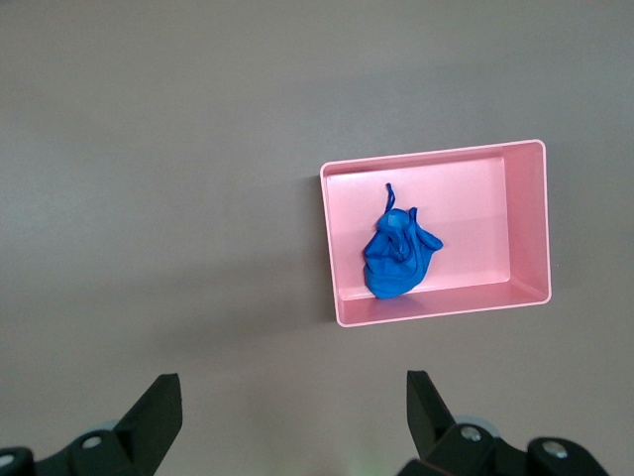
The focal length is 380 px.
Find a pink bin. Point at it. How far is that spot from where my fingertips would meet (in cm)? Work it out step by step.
Where the fingertips would meet: at (294, 379), depth: about 16.4 cm
Pink bin: at (524, 228), depth: about 59.9 cm
Forward = object depth - fingertip depth = 59.9 - 16.4 = 43.5 cm
Right of the fingertips: about 33.3 cm
Down from the fingertips: about -7.7 cm
Total distance = sqrt(forward^2 + right^2 + down^2) = sqrt(43.5^2 + 33.3^2 + (-7.7)^2) = 55.3 cm
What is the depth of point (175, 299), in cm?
66.1
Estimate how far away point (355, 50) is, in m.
0.610
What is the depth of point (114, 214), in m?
0.641
